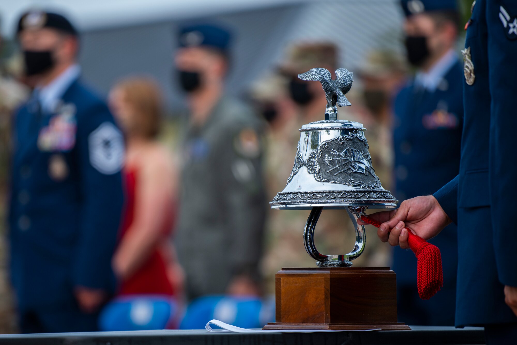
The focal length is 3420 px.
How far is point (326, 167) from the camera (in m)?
5.781
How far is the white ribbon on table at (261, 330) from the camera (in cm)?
573.0
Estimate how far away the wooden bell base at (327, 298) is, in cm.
569.9
